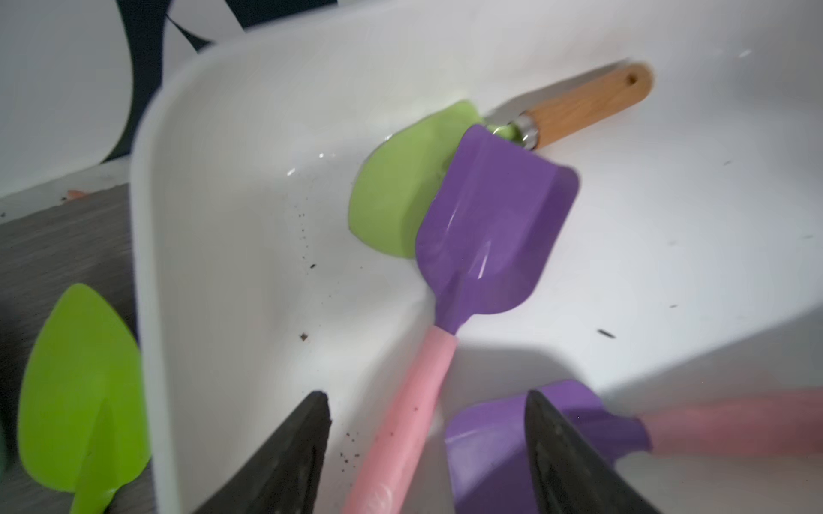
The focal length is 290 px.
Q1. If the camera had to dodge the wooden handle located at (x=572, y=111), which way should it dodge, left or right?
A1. left

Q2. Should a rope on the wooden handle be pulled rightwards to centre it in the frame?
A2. no

